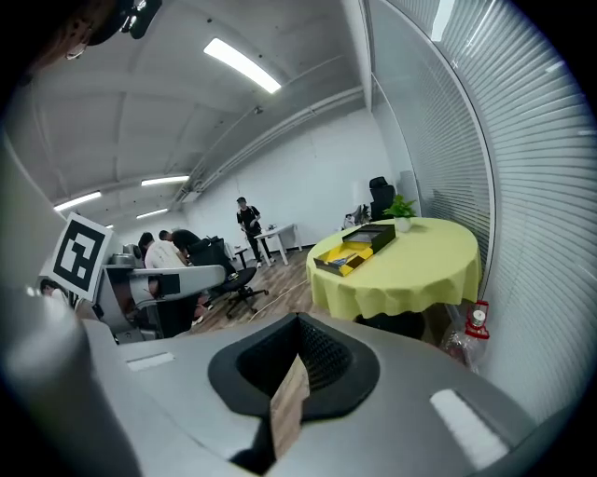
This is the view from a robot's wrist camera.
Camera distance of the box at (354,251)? About 738 millimetres.
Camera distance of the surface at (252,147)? About 2819 millimetres.
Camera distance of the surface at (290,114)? About 2521 millimetres.
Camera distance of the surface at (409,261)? About 475 millimetres.
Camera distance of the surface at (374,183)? About 2367 millimetres.
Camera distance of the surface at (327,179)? About 2831 millimetres.
